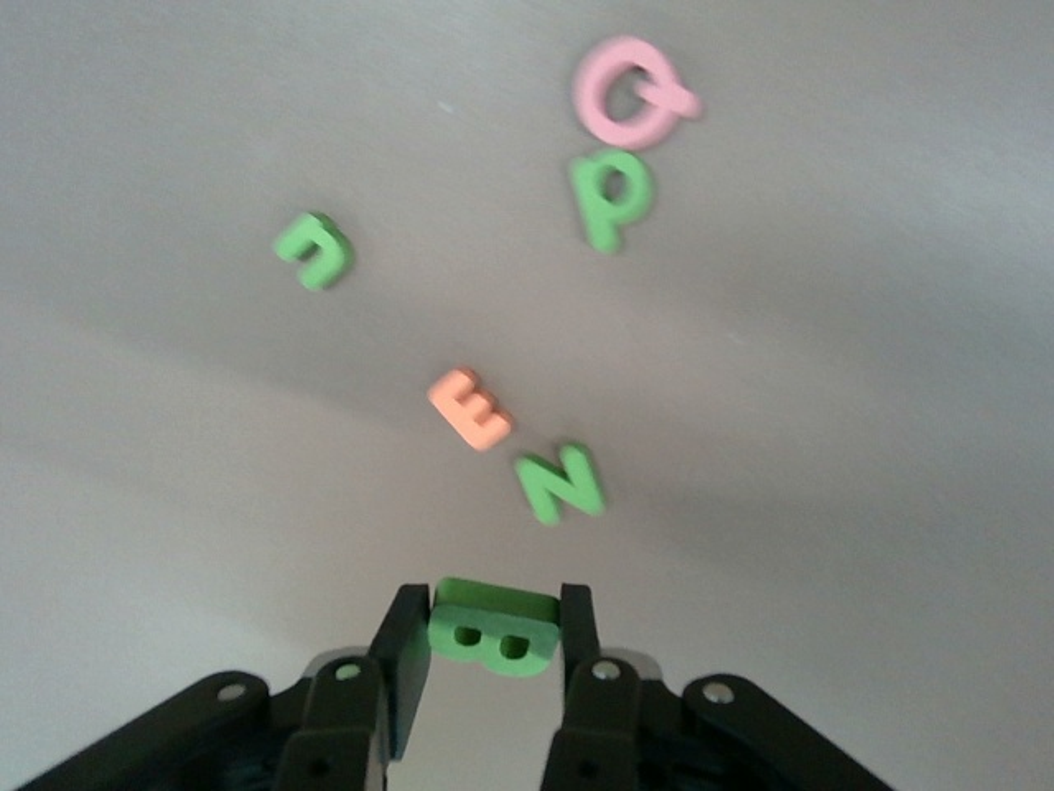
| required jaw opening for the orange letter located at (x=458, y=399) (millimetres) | 22 |
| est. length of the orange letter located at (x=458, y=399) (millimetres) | 35 |
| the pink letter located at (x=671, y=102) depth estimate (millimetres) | 211 |
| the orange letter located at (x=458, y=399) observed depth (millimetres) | 268 |
